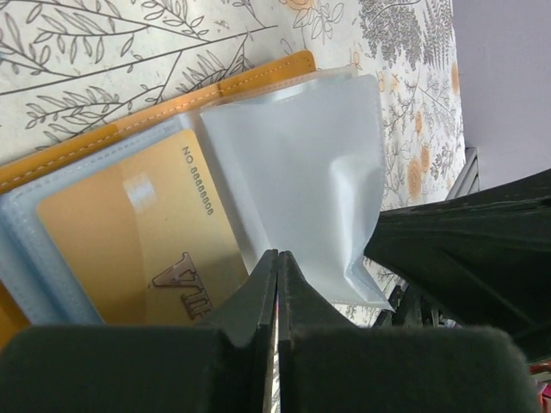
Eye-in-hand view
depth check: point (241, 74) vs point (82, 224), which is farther point (241, 74)
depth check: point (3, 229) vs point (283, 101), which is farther point (283, 101)
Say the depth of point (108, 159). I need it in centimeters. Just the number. 10.0
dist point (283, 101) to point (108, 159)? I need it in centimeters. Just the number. 5.9
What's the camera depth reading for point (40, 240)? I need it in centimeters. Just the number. 8.8
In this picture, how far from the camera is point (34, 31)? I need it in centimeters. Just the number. 9.7
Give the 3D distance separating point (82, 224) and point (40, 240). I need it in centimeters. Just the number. 1.0
